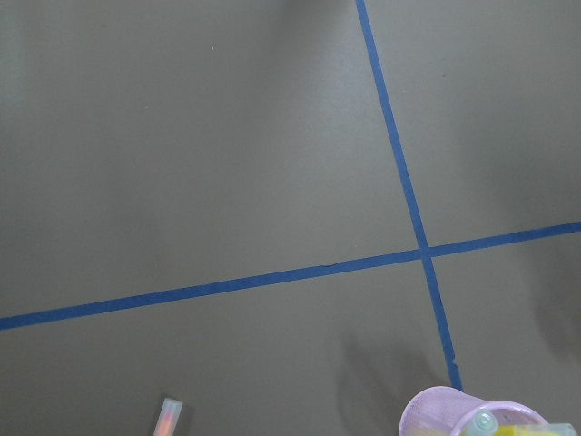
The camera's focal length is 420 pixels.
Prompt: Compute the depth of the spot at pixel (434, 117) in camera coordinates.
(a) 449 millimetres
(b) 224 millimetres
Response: a

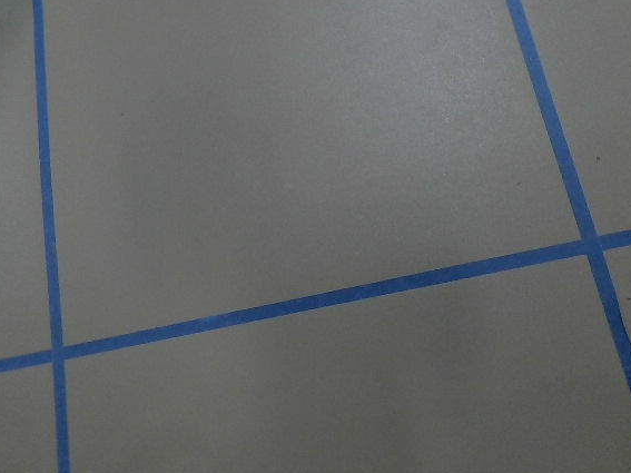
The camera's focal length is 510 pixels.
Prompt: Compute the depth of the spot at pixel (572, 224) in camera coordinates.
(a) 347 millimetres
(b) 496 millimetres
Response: a

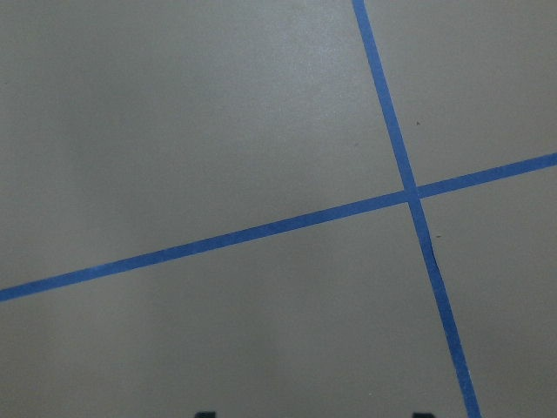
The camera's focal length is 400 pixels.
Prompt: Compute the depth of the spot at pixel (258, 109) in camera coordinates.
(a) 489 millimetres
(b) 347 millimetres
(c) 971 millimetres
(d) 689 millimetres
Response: b

